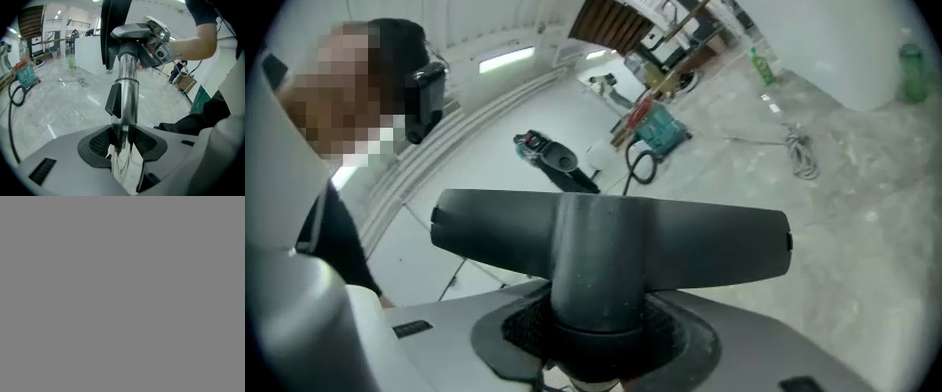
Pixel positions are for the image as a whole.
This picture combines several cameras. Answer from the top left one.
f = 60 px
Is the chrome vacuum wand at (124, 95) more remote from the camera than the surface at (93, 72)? nope
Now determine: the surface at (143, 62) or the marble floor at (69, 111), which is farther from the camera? The marble floor at (69, 111), by depth.
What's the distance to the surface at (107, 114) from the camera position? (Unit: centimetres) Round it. Estimated at 45 cm.
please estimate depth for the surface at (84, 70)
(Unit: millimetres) I'd say 881 mm.
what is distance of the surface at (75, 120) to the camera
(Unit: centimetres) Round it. Roughly 33 cm.
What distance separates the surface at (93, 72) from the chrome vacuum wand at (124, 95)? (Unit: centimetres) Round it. About 96 cm.
